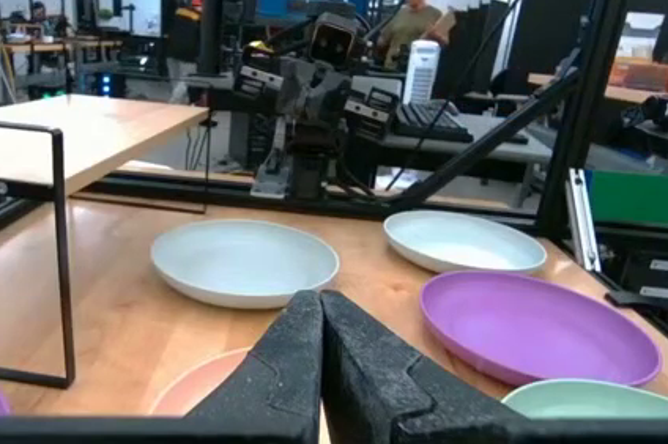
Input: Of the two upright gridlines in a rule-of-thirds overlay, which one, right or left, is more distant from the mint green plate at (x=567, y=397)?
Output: left
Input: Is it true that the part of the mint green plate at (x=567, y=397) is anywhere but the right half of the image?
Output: no
